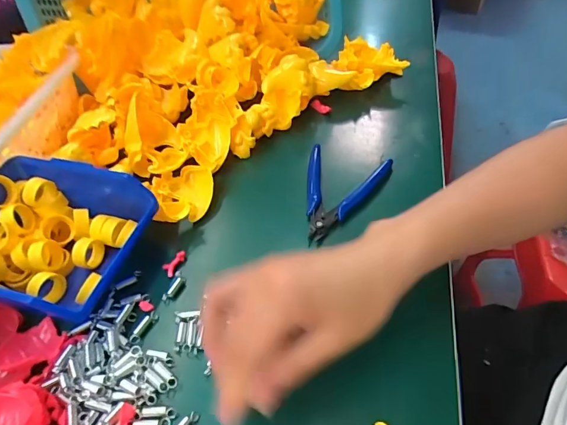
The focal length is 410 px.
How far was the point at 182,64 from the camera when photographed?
45.9 cm

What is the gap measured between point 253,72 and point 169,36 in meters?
0.11

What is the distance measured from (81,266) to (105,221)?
4.2 centimetres

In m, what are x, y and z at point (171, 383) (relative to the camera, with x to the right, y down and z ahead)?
(-0.075, 0.117, 0.278)

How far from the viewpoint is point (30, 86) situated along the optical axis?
0.45m

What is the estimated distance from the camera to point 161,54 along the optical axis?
48.8cm

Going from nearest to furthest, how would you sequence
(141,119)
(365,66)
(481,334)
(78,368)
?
(78,368) → (481,334) → (141,119) → (365,66)

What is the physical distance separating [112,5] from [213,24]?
11.8 cm

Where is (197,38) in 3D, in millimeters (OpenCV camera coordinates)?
(-99, -203, 494)

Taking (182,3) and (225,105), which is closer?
(225,105)

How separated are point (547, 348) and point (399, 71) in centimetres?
34.0

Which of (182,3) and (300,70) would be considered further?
(182,3)

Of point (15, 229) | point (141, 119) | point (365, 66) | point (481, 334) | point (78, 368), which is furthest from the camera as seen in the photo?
point (365, 66)

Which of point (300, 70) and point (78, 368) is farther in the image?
point (300, 70)

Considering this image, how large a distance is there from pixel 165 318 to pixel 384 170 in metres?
0.24

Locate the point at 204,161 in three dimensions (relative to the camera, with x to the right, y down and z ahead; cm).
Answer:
(-7.4, -4.8, 40.1)

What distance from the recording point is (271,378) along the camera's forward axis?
215 mm

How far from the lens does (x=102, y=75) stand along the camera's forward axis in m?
0.44

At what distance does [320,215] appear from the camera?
1.178ft

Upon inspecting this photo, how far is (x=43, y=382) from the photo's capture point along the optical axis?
0.951 feet

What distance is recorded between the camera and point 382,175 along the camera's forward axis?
38.5 centimetres

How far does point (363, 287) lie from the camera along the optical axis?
0.747ft

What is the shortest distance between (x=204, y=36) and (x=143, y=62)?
0.08 metres
